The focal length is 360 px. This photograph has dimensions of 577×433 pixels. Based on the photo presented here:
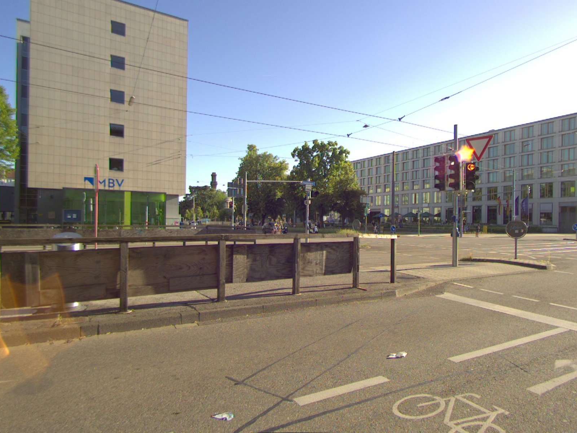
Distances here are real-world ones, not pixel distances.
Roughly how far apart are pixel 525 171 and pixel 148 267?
298 ft

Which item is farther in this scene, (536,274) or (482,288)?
(536,274)

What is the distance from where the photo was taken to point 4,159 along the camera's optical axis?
2953cm

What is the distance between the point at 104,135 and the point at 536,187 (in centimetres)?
8172

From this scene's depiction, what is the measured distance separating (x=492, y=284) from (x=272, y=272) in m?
5.33

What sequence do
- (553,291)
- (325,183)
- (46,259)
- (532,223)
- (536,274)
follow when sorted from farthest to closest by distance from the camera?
(532,223) > (325,183) > (536,274) > (553,291) > (46,259)

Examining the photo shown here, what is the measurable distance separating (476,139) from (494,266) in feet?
12.4

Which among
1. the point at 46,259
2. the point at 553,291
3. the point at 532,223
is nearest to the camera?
the point at 46,259

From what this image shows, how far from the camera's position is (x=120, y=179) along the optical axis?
3255cm

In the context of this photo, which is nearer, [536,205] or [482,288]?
[482,288]

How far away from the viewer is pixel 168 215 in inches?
1508

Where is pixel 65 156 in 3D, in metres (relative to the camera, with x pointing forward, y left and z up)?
(33.92, 21.07, 5.48)

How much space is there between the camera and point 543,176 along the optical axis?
243 ft

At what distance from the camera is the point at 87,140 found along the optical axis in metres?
34.8

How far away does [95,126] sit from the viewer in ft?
115

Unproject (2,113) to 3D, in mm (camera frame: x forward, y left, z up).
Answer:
(27811, 22043, 7634)

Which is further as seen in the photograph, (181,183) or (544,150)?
(544,150)

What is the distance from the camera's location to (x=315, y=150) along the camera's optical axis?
225 feet

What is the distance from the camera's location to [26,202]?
43936mm

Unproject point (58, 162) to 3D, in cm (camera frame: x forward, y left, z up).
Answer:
(3368, 2150, 488)

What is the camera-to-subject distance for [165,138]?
3837 cm

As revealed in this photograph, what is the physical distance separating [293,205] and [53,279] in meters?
68.3

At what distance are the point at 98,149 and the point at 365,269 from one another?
33829 millimetres
